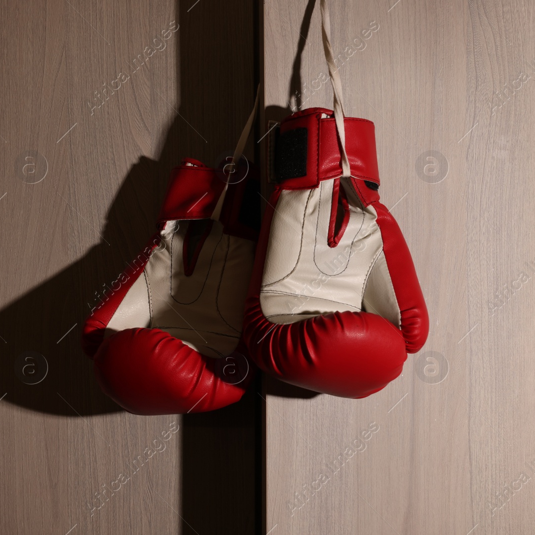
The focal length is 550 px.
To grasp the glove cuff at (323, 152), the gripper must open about 10cm.
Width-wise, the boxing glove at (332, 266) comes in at 15cm.
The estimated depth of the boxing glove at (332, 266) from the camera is 53cm.
